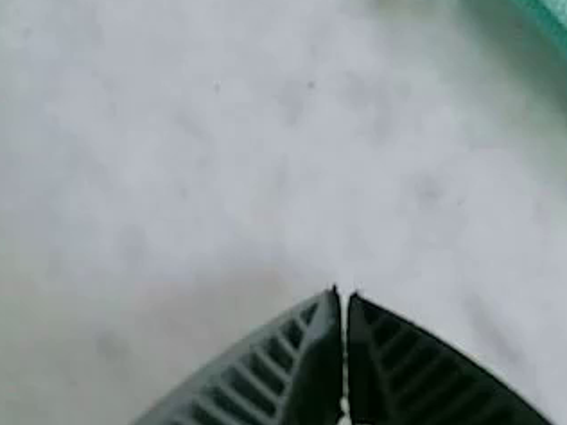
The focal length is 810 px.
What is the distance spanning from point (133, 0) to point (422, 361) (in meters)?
0.10

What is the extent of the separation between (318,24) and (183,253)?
0.175 ft

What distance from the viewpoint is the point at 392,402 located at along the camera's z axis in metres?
0.10

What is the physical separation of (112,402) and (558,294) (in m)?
0.09

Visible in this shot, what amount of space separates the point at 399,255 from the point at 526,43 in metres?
0.05

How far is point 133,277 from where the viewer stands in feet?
0.55

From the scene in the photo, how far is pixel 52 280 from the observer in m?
0.17

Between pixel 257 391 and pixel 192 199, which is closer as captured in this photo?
pixel 257 391

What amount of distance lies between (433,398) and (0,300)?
0.10 m

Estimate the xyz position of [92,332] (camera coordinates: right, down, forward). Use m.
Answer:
(-0.037, 0.023, 0.167)

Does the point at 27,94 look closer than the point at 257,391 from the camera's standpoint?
No

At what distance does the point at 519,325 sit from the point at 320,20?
0.07 meters

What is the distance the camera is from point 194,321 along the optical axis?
0.16 metres

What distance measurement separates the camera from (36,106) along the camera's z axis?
176 mm

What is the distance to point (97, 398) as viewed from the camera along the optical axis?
165 millimetres

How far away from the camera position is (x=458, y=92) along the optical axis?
0.16 meters

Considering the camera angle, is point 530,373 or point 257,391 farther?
point 530,373

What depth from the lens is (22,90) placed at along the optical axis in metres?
0.18

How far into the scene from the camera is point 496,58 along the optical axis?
0.15 m

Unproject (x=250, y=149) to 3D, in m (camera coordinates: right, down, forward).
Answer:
(-0.007, -0.013, 0.164)

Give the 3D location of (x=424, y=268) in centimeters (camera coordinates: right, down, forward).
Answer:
(2.6, 1.0, 15.0)
